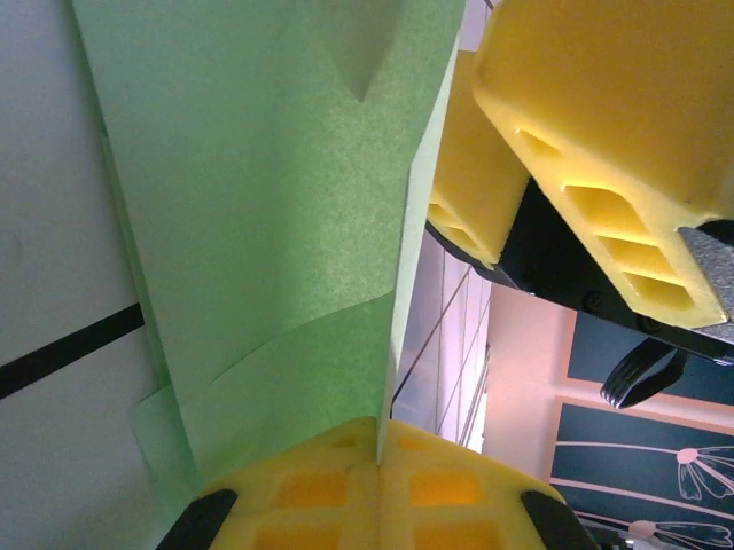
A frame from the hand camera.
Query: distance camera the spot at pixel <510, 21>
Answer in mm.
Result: About 61 millimetres.
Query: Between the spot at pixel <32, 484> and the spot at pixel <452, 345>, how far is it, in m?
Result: About 0.317 metres.
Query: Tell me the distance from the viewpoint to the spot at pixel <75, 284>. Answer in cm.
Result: About 6.2 centimetres.
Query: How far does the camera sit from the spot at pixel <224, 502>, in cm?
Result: About 6.1 centimetres.
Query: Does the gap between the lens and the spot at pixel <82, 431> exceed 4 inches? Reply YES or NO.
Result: NO.
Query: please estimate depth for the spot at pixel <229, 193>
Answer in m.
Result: About 0.079 metres.
